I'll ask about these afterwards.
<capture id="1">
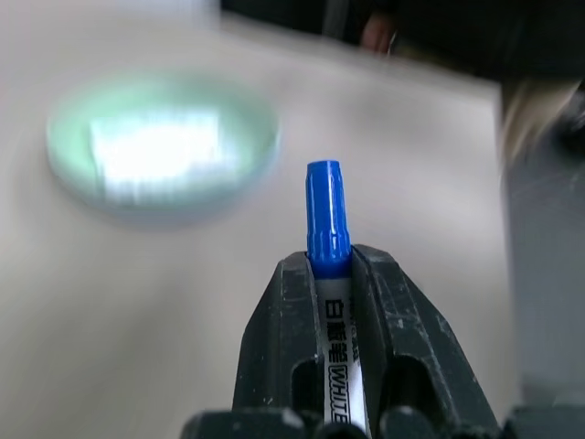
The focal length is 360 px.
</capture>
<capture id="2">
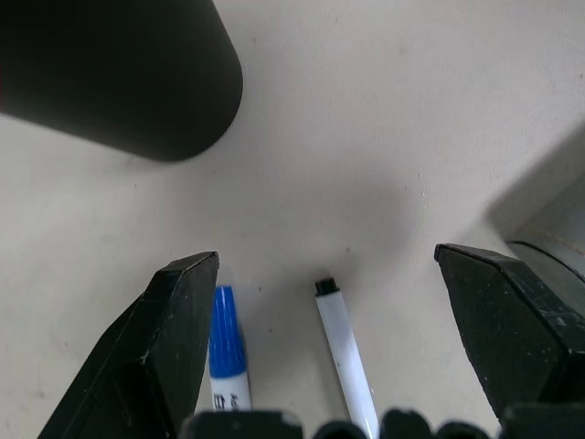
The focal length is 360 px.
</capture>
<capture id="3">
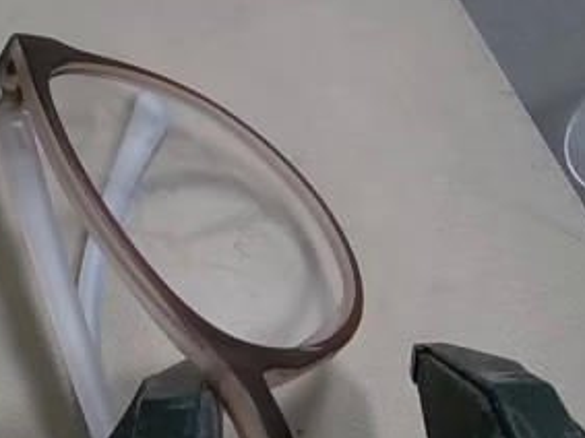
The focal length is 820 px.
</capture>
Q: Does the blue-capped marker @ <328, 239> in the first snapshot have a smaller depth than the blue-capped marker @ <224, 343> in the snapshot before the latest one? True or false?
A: True.
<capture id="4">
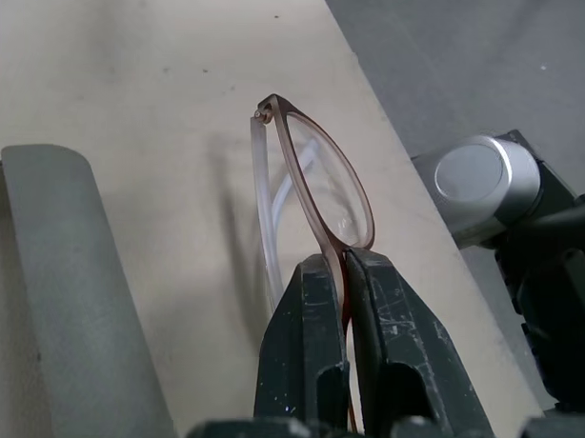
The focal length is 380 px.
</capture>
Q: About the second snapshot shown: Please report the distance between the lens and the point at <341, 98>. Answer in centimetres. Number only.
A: 14.4
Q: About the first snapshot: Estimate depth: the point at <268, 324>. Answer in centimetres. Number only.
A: 6.7
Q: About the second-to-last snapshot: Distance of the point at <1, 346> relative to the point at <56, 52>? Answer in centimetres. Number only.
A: 4.6
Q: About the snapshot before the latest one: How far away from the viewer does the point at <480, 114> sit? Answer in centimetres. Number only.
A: 14.8
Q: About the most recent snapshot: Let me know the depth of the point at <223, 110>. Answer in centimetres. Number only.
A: 15.4
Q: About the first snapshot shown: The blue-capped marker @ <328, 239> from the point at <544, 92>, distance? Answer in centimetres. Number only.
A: 103.1
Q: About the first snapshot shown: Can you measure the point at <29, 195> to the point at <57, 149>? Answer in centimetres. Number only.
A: 4.2
